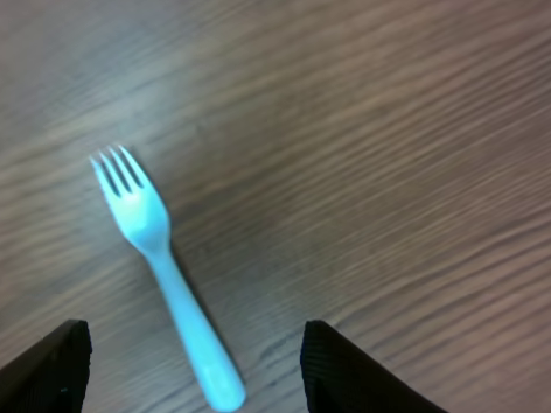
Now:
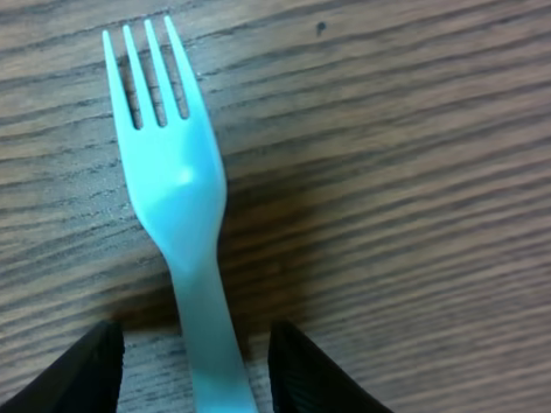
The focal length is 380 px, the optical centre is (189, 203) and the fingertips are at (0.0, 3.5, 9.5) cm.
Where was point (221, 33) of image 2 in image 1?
[151, 141]
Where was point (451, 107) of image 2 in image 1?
[271, 153]
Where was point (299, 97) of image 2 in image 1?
[196, 164]
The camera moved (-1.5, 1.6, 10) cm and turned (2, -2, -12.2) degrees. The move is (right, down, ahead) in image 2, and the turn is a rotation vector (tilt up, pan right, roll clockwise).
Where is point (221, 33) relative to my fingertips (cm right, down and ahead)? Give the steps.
Match in image 1: (151, 141)
Lens distortion: small
Without the rotation = (151, 141) rotated by (-2, 2, 12.2) degrees = (177, 149)
Disparity in y = 149 − 33 = 116 px
Pixels from centre = 149 − 203 = -54 px
Depth = (focal length × move down − pixels from centre × move ahead) / disparity = (380 × 1.6 − (-54) × 10) / 116 = (608 − (-540)) / 116 = 1148 / 116 = 9.9 cm
Right of the camera = (x − centre x) × depth / focal length = (221 − 189) × 9.9 / 380 = 0.8 cm
Down from the camera = (y − centre y) × depth / focal length = (33 − 203) × 9.9 / 380 = -4.4 cm
Offset = (right, down, depth) − fingertips = (0.8, -4.4, 9.9) − (0.0, 3.5, 9.5) = (0.8, -7.9, 0.4) cm
If I closed now, would that point be between the fingertips? no
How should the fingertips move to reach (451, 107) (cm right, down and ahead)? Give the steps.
Match in image 1: (271, 153)
Lens distortion: small
Without the rotation = (271, 153) rotated by (-2, 2, 12.2) degrees = (292, 186)
Disparity in x = 292 − 451 = -159 px
Pixels from centre = 292 − 189 = 103 px
Depth = (focal length × move right − pixels from centre × move ahead) / disparity = (380 × (-1.5) − 103 × 10) / (-159) = (-570 − 1030) / (-159) = -1600 / (-159) = 10.1 cm
Right of the camera = (x − centre x) × depth / focal length = (451 − 189) × 10.1 / 380 = 7.0 cm
Down from the camera = (y − centre y) × depth / focal length = (107 − 203) × 10.1 / 380 = -2.6 cm
Offset = (right, down, depth) − fingertips = (7.0, -2.6, 10.1) − (0.0, 3.5, 9.5) = (7.0, -6.1, 0.6) cm
If I closed now, would that point be between the fingertips? no
